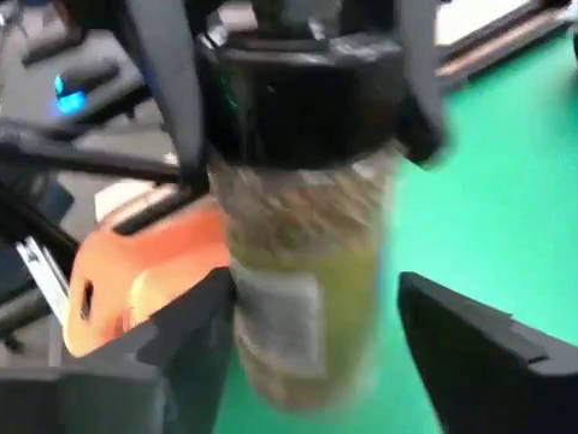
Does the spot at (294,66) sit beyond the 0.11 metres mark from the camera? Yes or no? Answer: no
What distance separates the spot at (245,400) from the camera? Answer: 34 centimetres
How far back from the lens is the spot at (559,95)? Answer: 45 centimetres
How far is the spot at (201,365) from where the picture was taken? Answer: 7 centimetres
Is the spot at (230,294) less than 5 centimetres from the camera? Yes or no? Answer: no
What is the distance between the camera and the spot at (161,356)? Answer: 6 centimetres
